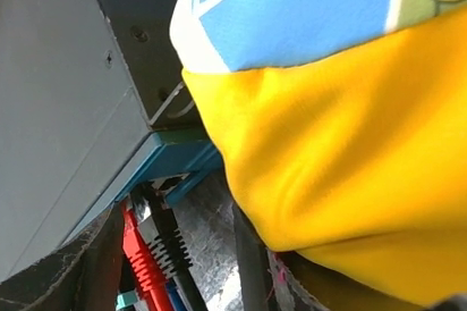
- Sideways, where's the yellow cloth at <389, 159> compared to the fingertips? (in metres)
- Right 0.034 m
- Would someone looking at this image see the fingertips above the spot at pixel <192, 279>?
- Yes
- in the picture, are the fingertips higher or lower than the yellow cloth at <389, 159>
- Lower
